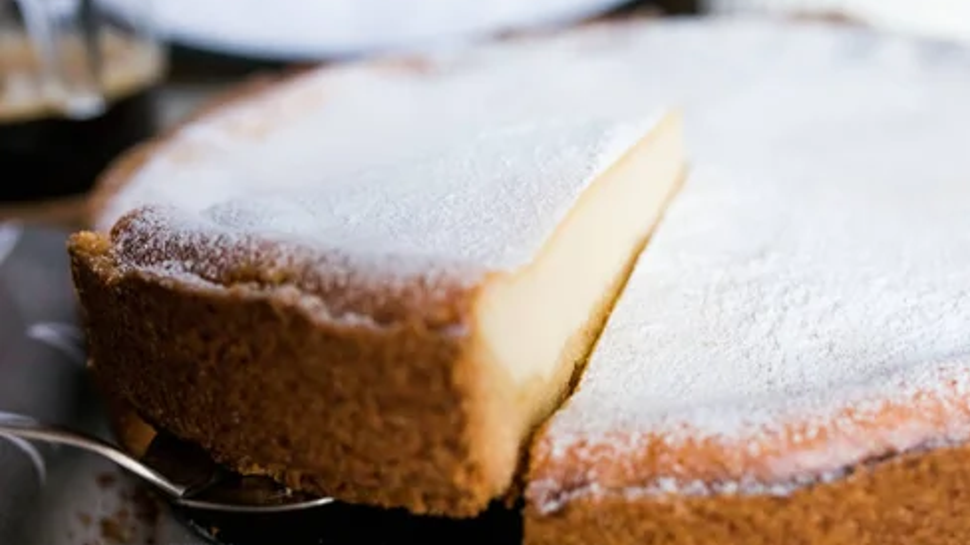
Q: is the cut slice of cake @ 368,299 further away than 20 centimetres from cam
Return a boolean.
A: True
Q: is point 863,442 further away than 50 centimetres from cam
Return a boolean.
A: False
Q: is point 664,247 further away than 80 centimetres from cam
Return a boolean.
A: False
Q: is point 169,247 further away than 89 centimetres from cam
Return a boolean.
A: False
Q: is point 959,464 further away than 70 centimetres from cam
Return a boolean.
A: False
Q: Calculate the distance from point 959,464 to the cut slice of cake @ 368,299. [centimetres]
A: 12.1 centimetres.
